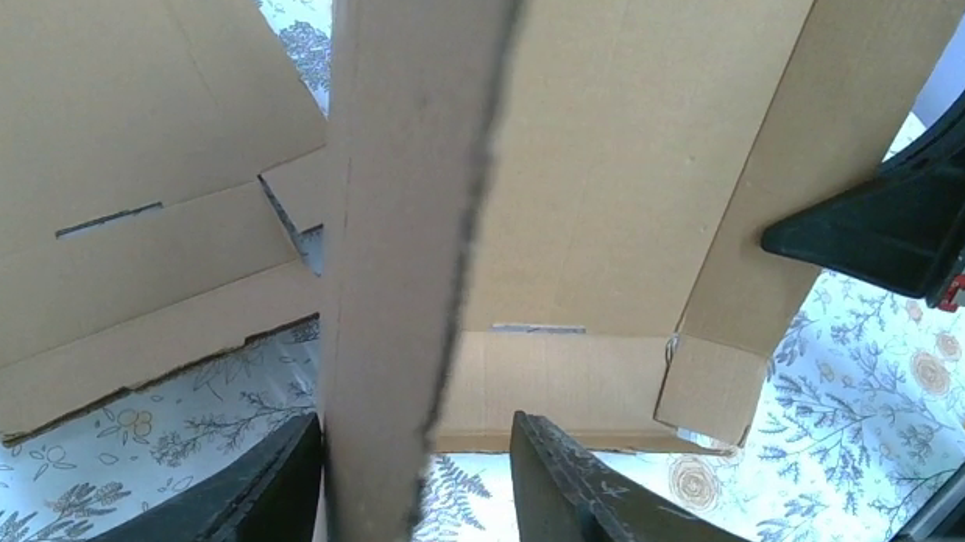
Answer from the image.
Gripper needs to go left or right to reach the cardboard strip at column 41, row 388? left
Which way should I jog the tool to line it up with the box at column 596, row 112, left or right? right
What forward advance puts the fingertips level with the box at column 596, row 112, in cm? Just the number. 20.1
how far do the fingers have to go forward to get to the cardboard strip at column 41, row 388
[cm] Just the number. 11.5
